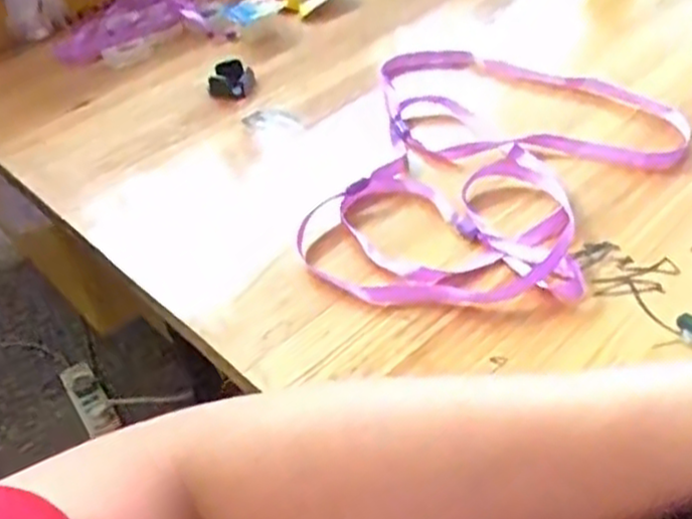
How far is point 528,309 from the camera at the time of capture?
15.75 inches

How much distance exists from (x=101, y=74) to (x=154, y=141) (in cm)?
14.2

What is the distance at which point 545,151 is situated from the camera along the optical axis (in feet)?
1.64

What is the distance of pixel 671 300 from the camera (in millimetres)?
391

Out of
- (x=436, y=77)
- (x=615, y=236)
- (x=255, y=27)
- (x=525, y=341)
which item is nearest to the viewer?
(x=525, y=341)

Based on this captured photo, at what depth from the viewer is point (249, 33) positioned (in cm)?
70.9

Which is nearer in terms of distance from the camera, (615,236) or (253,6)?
(615,236)

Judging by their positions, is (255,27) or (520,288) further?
(255,27)

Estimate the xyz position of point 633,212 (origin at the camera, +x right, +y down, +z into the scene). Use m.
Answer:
(0.166, -0.027, 0.448)

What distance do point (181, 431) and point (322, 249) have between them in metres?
0.18

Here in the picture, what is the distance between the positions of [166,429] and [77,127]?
1.434 ft

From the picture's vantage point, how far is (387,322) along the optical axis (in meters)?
0.41

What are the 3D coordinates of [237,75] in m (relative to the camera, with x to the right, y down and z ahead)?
(-0.089, -0.152, 0.634)

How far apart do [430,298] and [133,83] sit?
0.40m

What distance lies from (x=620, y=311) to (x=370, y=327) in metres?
0.13

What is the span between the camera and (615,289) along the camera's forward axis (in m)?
0.40

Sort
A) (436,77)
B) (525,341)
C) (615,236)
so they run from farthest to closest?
(436,77)
(615,236)
(525,341)

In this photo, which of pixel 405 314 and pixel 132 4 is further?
pixel 132 4

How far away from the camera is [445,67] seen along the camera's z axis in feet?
1.99

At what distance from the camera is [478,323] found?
1.316ft

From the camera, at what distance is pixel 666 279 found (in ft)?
1.32

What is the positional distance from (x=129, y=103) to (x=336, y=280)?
357 mm

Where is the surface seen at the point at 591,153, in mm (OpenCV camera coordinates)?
(158, -68, 495)
